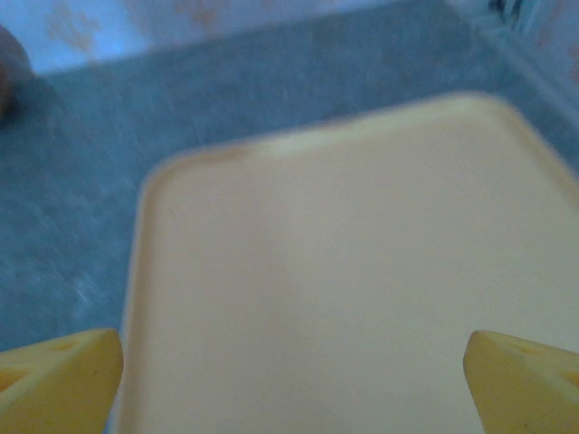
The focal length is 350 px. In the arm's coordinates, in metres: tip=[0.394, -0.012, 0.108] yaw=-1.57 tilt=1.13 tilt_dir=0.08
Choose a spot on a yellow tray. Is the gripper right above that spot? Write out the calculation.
Yellow tray: pixel (320, 267)
Where the gripper would land: (324, 409)
Error right in the image ≈ 0.002 m
Error up in the image ≈ 0.074 m
Image right, in the arm's axes = (cos(yaw), sin(yaw)) = (cos(-1.57), sin(-1.57)) = (0.001, -1.000)
Image up, in the arm's axes = (-sin(yaw), cos(yaw)) = (1.000, 0.001)
Move = error right × image right + error up × image up = 0.002 × (0.001, -1.000) + 0.074 × (1.000, 0.001) = (0.074, -0.002) m
Target = tip + move = (0.394, -0.012) + (0.074, -0.002) = (0.468, -0.014) m
Distance to move = √(0.074² + (-0.002)²) = 0.074 m
Lined up (within 0.02 m)? 0.074 ≥ 0.02, so no
